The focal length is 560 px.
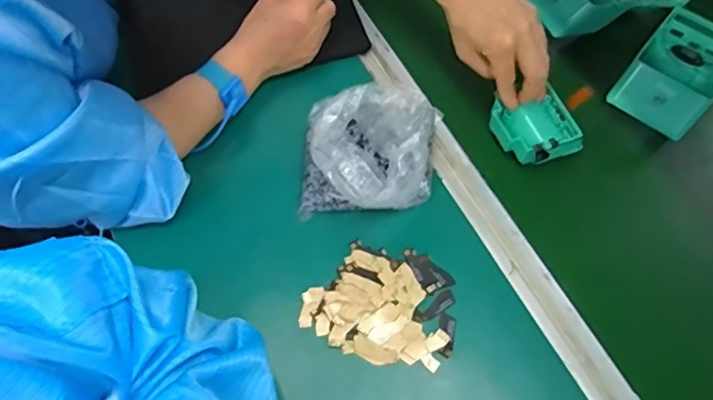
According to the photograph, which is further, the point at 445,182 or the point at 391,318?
the point at 445,182

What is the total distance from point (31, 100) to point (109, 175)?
92mm

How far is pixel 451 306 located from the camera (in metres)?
0.49

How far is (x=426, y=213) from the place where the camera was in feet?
1.72

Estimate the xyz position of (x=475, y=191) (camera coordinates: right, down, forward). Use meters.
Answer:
(0.112, -0.008, 0.542)

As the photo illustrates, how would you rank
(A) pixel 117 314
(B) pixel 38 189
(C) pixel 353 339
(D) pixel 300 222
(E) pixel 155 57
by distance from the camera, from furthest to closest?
(E) pixel 155 57
(D) pixel 300 222
(C) pixel 353 339
(B) pixel 38 189
(A) pixel 117 314

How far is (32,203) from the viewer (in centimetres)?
41.0

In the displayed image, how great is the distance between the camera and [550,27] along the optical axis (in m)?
0.62

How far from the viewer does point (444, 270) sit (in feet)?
1.65

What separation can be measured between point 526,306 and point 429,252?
9.2 cm

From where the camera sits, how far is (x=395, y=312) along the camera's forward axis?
1.555ft

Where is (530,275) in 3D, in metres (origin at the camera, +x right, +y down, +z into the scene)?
(0.150, 0.066, 0.503)

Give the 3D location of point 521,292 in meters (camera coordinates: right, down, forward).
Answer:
(0.140, 0.080, 0.495)

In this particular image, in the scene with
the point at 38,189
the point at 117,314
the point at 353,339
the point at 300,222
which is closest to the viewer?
the point at 117,314

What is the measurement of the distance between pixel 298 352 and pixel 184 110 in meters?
0.25

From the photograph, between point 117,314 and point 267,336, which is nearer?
point 117,314

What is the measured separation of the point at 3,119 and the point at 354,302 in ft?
0.97

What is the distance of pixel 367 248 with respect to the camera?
19.72 inches

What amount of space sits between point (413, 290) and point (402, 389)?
0.08 meters

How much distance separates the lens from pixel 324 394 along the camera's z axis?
17.61 inches

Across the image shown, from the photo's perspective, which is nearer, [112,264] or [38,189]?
[112,264]

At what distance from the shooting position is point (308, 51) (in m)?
0.57

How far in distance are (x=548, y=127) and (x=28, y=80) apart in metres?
0.44
